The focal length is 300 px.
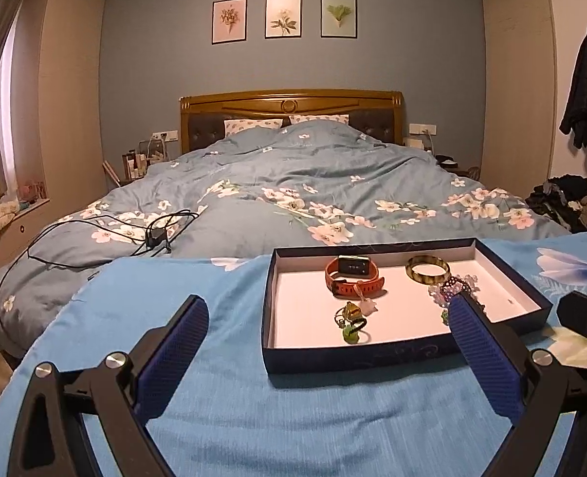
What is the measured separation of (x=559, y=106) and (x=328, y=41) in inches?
72.07

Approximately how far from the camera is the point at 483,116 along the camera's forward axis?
7.134ft

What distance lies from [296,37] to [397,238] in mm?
2083

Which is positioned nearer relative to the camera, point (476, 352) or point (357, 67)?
point (476, 352)

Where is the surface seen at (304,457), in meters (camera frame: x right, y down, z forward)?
(0.002, 0.149, 0.164)

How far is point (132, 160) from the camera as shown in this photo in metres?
2.14

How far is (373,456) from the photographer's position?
0.523ft

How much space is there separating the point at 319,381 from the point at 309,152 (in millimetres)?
1497

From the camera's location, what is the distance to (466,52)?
76.26 inches

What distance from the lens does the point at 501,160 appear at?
2033 mm

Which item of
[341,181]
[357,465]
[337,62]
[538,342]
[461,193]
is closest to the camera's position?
[357,465]

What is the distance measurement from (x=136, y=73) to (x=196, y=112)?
0.77 m

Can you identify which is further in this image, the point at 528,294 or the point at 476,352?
the point at 528,294

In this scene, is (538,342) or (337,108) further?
(337,108)

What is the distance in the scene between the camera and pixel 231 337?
27.9 cm

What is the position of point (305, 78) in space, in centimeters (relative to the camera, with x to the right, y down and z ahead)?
(7.5, -126.0, 213.7)

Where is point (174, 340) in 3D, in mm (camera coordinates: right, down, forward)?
(-40, 35, 91)

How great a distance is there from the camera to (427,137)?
2288mm

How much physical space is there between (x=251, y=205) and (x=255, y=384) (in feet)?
1.76

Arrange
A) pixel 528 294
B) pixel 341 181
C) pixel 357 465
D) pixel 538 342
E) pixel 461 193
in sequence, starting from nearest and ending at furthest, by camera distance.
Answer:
pixel 357 465 → pixel 538 342 → pixel 528 294 → pixel 461 193 → pixel 341 181

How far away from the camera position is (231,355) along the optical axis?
259 mm

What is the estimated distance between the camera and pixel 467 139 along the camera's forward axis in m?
2.28

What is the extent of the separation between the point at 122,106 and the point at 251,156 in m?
1.67
